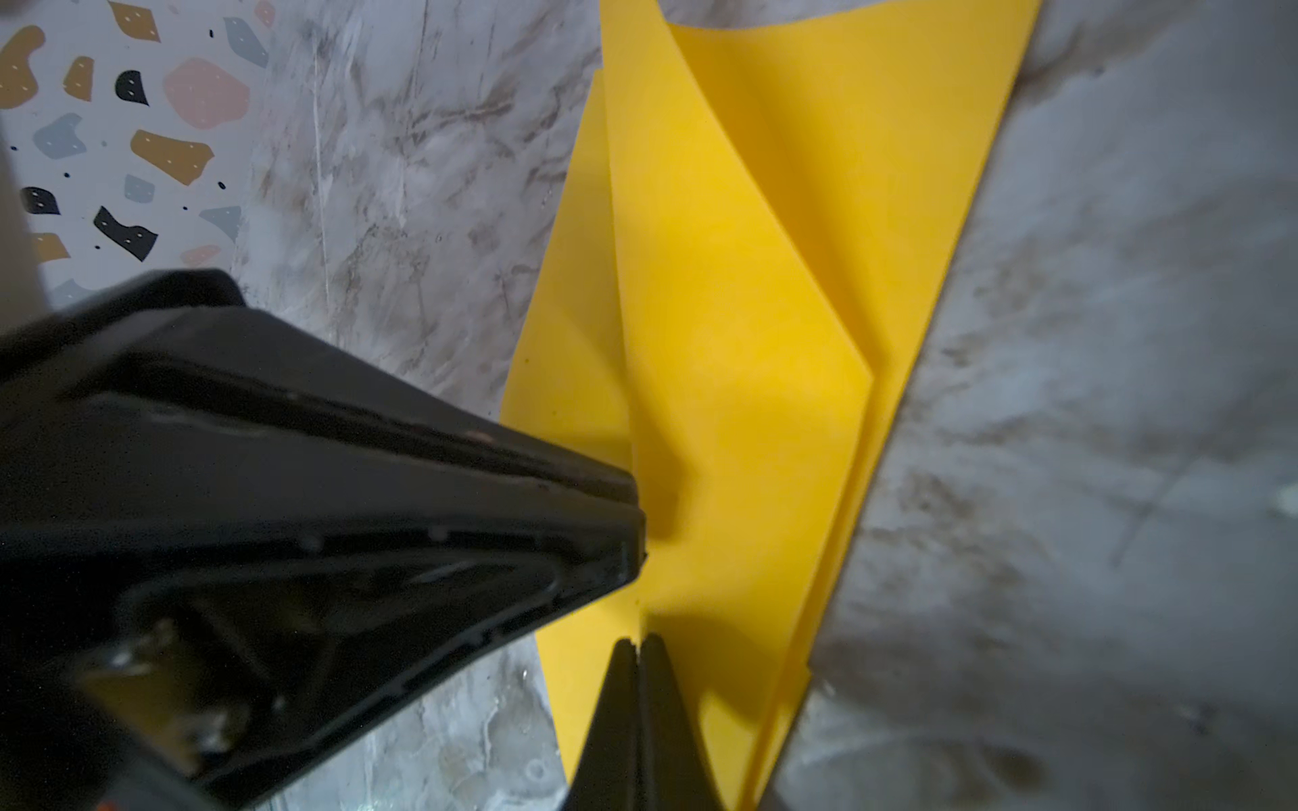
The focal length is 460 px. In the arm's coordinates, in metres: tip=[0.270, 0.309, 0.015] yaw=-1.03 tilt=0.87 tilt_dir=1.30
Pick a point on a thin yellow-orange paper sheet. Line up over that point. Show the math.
Thin yellow-orange paper sheet: at (781, 153)
Where the gripper would land: (650, 653)
Error right in the picture ≈ 0.034 m
Error up in the picture ≈ 0.092 m
Picture right, in the arm's axes = (cos(yaw), sin(yaw)) = (cos(-1.03), sin(-1.03)) = (0.515, -0.857)
Picture up, in the arm's axes = (-sin(yaw), cos(yaw)) = (0.857, 0.515)
Move = error right · picture right + error up · picture up = 0.034 · (0.515, -0.857) + 0.092 · (0.857, 0.515) = (0.096, 0.018) m
Goal = tip + move = (0.270, 0.309) + (0.096, 0.018) = (0.366, 0.327) m
Length of the move = √(0.096² + 0.018²) = 0.098 m
Lined up before the move (within 0.02 m)? 0.098 ≥ 0.02, so no
